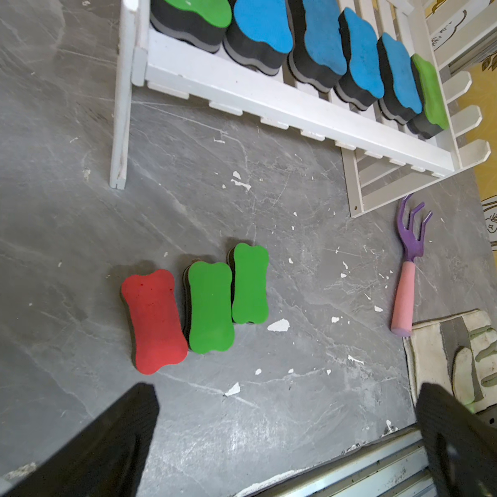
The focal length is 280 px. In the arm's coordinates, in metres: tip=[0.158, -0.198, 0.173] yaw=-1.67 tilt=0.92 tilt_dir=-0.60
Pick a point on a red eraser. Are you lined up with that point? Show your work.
Red eraser: at (160, 343)
Spot straight below the gripper: (180, 363)
Offset right in the image ≈ -0.015 m
Offset up in the image ≈ 0.014 m
Image right, in the arm's axes = (cos(yaw), sin(yaw)) = (cos(-1.67), sin(-1.67)) = (-0.099, -0.995)
Image up, in the arm's axes = (-sin(yaw), cos(yaw)) = (0.995, -0.099)
Move = offset right * image right + offset up * image up = -0.015 * (-0.099, -0.995) + 0.014 * (0.995, -0.099) = (0.015, 0.014) m
Target = tip + move = (0.158, -0.198) + (0.015, 0.014) = (0.173, -0.184) m
Length of the move = sqrt(0.015^2 + 0.014^2) = 0.021 m
Lined up (within 0.02 m)? 0.021 >= 0.02, so no
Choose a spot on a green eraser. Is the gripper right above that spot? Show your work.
Green eraser: at (249, 258)
Spot straight below the gripper: (180, 363)
Offset right in the image ≈ 0.057 m
Offset up in the image ≈ 0.087 m
Image right, in the arm's axes = (cos(yaw), sin(yaw)) = (cos(-1.67), sin(-1.67)) = (-0.099, -0.995)
Image up, in the arm's axes = (-sin(yaw), cos(yaw)) = (0.995, -0.099)
Move = offset right * image right + offset up * image up = 0.057 * (-0.099, -0.995) + 0.087 * (0.995, -0.099) = (0.081, -0.065) m
Target = tip + move = (0.158, -0.198) + (0.081, -0.065) = (0.239, -0.263) m
Length of the move = sqrt(0.081^2 + (-0.065)^2) = 0.104 m
Lined up (within 0.02 m)? 0.104 >= 0.02, so no
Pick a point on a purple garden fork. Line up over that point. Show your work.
Purple garden fork: at (415, 244)
Spot straight below the gripper: (180, 363)
Offset right in the image ≈ 0.347 m
Offset up in the image ≈ 0.147 m
Image right, in the arm's axes = (cos(yaw), sin(yaw)) = (cos(-1.67), sin(-1.67)) = (-0.099, -0.995)
Image up, in the arm's axes = (-sin(yaw), cos(yaw)) = (0.995, -0.099)
Move = offset right * image right + offset up * image up = 0.347 * (-0.099, -0.995) + 0.147 * (0.995, -0.099) = (0.112, -0.360) m
Target = tip + move = (0.158, -0.198) + (0.112, -0.360) = (0.270, -0.558) m
Length of the move = sqrt(0.112^2 + (-0.360)^2) = 0.377 m
Lined up already (within 0.02 m)? 0.377 >= 0.02, so no
